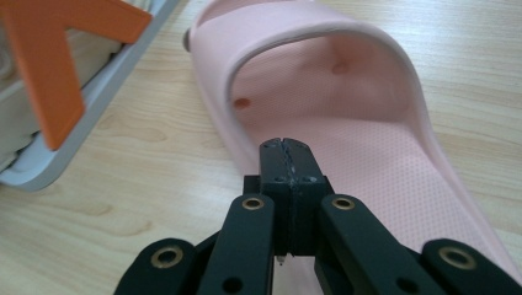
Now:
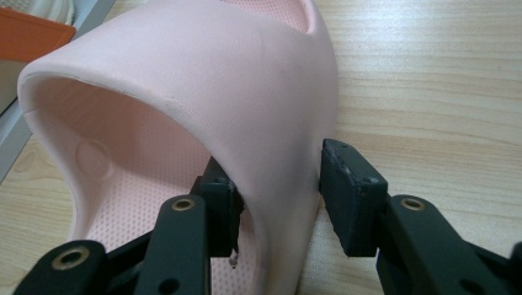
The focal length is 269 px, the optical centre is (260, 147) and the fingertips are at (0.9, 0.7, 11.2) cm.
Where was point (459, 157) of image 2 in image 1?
[474, 151]
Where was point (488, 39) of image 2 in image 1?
[509, 60]
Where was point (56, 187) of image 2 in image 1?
[133, 144]
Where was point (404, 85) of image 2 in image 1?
[434, 90]
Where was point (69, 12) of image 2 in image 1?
[147, 2]
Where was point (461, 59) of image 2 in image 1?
[484, 74]
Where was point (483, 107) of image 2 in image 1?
[498, 114]
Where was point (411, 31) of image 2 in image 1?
[444, 47]
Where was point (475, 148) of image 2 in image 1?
[489, 145]
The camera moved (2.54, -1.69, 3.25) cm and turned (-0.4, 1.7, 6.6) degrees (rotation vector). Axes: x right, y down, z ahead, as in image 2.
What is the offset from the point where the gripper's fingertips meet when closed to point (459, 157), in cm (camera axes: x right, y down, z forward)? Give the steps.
Same point in image 1: (474, 151)
Lens distortion: small
Corrected for the turn = (474, 151) rotated by (0.4, -1.7, -6.6) degrees = (460, 125)
Parallax in y = 125 − 157 = -32 px
Pixels from centre = 125 − 147 = -22 px
Depth = (focal length × move down − pixels from centre × move ahead) / parallax = (269 × (-1.69) − (-22) × 3.25) / (-32) = (-454.61 − (-71.5)) / (-32) = -383.11 / (-32) = 12.0 cm
Right of the camera = (x − centre x) × depth / focal length = (459 − 260) × 12.0 / 269 = 8.9 cm
Down from the camera = (y − centre y) × depth / focal length = (157 − 147) × 12.0 / 269 = 0.4 cm
From the fingertips = (right, down, depth) − fingertips = (8.9, 0.4, 12.0) − (0.9, 0.7, 11.2) = (8.0, -0.3, 0.8) cm
If I closed now, would that point be between the fingertips? no
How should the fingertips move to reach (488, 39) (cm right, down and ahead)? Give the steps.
Same point in image 1: (509, 60)
Lens distortion: small
Corrected for the turn = (509, 60) rotated by (0.4, -1.7, -6.6) degrees = (484, 33)
Parallax in y = 33 − 39 = -6 px, too small to triangulate
Depth ≈ 14.2 cm
Right of the camera ≈ 12.2 cm
Down from the camera ≈ -5.7 cm
From the fingertips = (right, down, depth) − fingertips = (12.2, -5.7, 14.2) − (0.9, 0.7, 11.2) = (11.3, -6.4, 3.0) cm
If I closed now, would that point be between the fingertips? no
